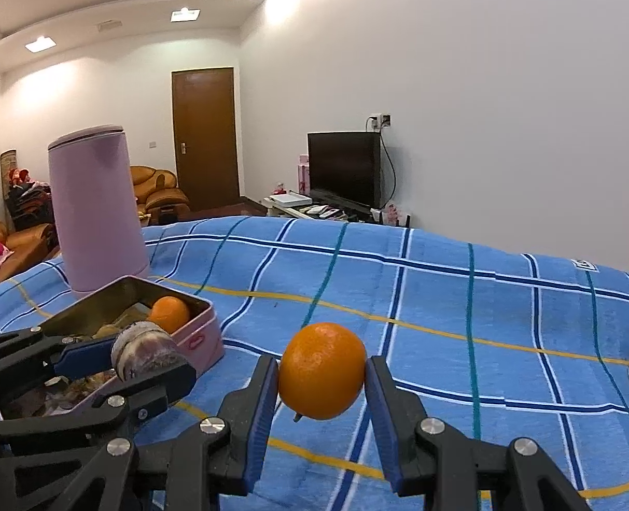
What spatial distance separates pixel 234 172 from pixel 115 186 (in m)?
4.237

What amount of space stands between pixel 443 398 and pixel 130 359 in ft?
0.668

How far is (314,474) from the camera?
151 millimetres

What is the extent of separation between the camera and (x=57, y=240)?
2637 millimetres

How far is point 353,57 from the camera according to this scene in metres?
1.831

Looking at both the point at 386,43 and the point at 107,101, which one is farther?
the point at 107,101

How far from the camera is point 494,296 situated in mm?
287

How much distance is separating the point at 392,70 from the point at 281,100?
1.571m

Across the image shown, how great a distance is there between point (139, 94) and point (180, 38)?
0.979m

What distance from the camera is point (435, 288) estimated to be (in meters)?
0.313

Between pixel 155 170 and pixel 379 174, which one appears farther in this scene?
pixel 155 170

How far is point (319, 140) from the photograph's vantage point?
2.120 meters

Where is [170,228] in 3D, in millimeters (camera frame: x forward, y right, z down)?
(492, -239, -48)

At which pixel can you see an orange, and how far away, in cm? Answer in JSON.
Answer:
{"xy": [322, 370], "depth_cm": 10.9}

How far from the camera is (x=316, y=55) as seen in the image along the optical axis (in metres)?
2.199

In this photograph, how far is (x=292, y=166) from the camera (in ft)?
9.518

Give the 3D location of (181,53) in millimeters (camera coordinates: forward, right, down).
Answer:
(3460, -1815, -2817)

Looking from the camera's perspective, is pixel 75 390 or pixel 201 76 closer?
pixel 75 390
